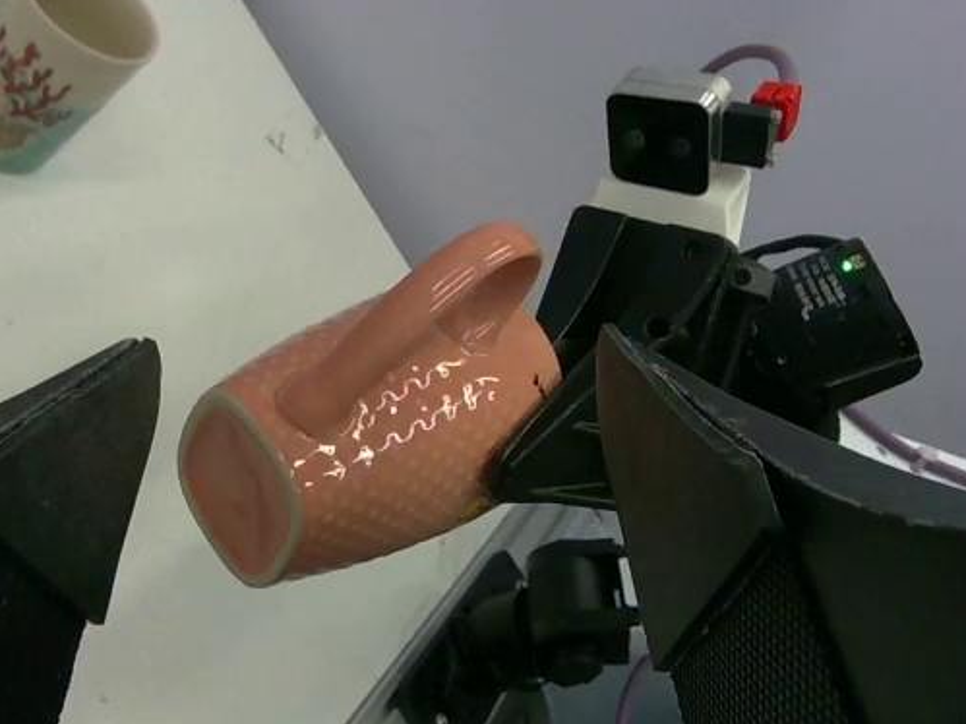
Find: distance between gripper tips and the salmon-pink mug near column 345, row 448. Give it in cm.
Around 5.3 centimetres
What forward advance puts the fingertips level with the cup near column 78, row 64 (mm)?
Around 312 millimetres
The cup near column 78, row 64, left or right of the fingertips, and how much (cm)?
18.9 centimetres to the left
